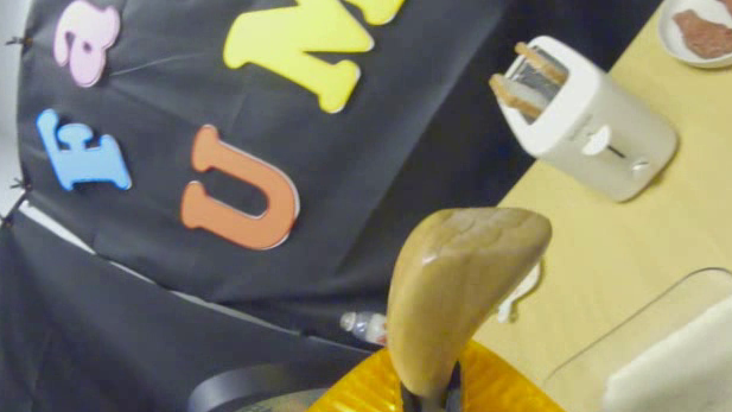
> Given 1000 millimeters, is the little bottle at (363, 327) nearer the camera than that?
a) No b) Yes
b
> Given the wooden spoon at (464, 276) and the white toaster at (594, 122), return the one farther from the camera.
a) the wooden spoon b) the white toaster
b
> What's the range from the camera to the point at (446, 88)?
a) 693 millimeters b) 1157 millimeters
a
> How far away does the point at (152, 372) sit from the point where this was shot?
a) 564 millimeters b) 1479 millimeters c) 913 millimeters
c
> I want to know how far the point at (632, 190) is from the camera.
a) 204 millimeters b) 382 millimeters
b
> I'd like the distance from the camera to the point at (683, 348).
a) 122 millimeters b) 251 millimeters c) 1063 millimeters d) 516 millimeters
b
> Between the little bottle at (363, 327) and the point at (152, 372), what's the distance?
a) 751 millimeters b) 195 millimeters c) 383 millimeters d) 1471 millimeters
a
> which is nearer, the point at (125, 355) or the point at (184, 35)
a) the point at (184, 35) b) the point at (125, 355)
a
